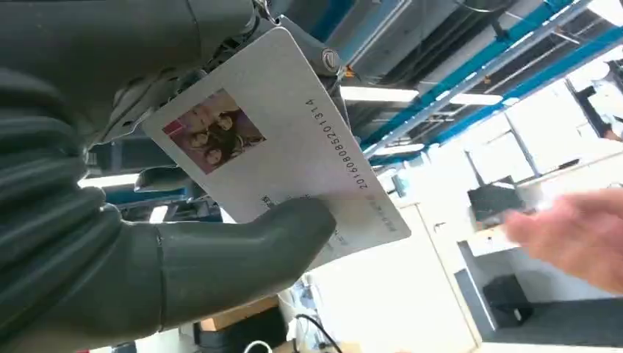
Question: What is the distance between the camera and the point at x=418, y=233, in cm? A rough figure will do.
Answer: 49

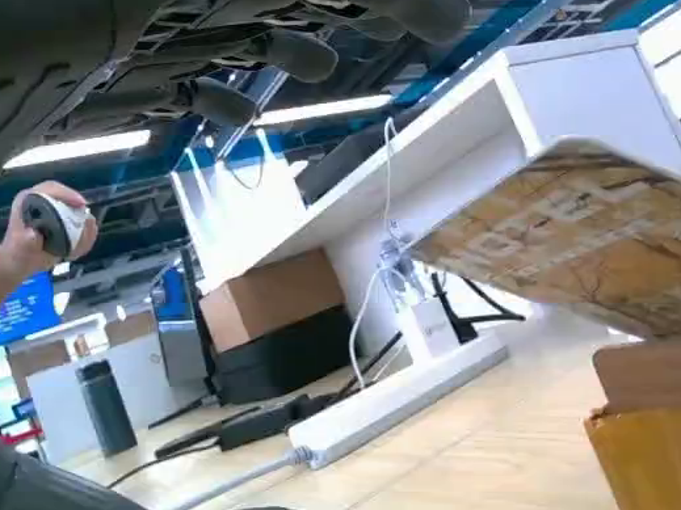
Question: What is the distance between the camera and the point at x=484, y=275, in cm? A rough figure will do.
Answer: 12

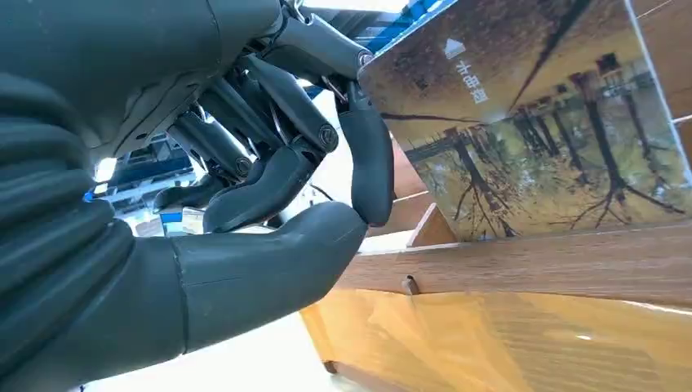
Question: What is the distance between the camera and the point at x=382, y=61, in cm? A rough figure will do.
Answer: 8

